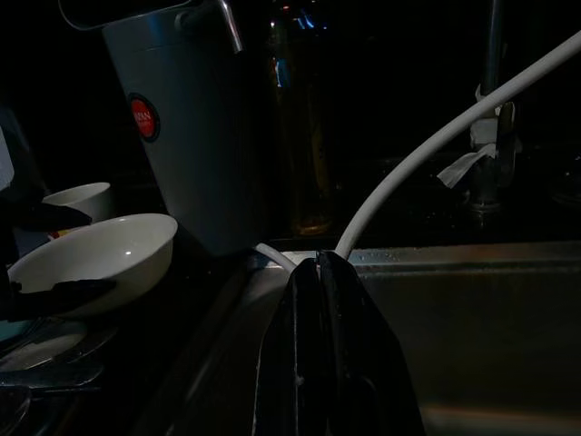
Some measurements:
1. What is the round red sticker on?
The tall grey container
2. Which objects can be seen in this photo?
A white bowl, a white cup-like vessel, a tall grey container with a red label, an amber bottle, a pale hose, a metal sink, a metal pipe and a dark gripper.
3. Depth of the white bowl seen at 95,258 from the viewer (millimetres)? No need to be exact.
About 375 mm
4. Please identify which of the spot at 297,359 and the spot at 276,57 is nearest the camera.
The spot at 297,359
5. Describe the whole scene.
This is a dimly lit sink area, with a metal basin on the right and a dark gripper reaching in from the bottom. White dishes sit at the left, near a tall grey container and an amber bottle. A pale hose curves up toward the upper right, in front of a metal pipe with white material wrapped around it.
